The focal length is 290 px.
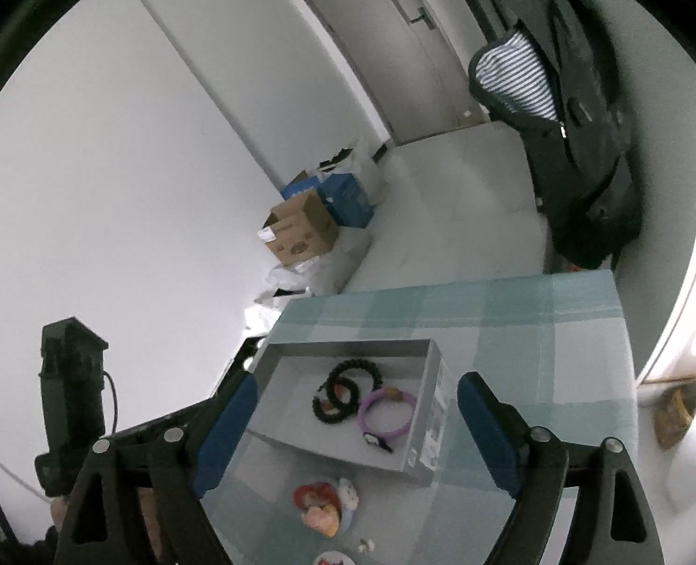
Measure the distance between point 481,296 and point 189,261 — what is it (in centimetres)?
104.9

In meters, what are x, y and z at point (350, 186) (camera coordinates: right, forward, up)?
(0.008, 1.371, 0.476)

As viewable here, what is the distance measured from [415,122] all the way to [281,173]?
1.391 metres

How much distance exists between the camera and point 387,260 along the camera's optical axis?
1.160 m

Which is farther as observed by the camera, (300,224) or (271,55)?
(271,55)

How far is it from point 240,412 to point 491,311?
243 mm

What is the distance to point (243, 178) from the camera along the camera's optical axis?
1.201 metres

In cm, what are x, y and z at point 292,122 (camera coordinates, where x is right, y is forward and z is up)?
(-33.4, 149.3, 95.0)

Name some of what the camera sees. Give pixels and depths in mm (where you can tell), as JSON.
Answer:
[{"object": "black beaded bracelet", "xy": [346, 392]}, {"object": "round orange-pink trinket", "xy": [325, 506], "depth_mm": 173}, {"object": "shallow grey tray", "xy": [437, 392], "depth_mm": 189}, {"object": "small black-and-white charm", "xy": [377, 441], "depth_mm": 197}, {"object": "table", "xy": [537, 322], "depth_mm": 215}, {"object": "purple ring bracelet", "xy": [386, 413]}]

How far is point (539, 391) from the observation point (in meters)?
0.173

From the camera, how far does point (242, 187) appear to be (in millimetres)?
1197

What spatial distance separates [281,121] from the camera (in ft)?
4.664

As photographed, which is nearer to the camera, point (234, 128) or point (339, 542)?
point (339, 542)

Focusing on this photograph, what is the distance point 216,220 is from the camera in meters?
1.096

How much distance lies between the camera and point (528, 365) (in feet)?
0.635

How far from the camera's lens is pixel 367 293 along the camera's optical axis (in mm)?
377

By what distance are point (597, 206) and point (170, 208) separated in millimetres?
1229

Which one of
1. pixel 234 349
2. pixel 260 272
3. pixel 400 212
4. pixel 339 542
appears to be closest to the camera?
pixel 339 542
